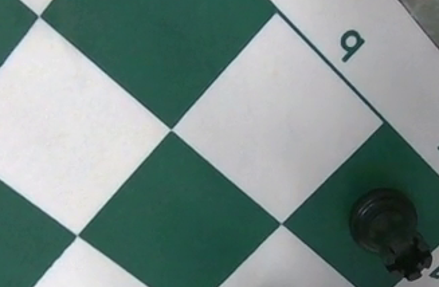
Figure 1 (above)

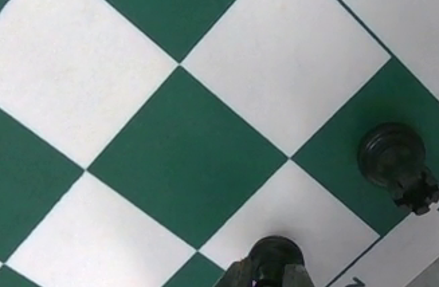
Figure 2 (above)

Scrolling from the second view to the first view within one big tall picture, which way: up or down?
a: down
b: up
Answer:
b: up
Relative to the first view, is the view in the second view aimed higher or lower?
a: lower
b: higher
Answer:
a: lower
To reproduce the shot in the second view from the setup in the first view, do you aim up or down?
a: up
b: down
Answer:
b: down
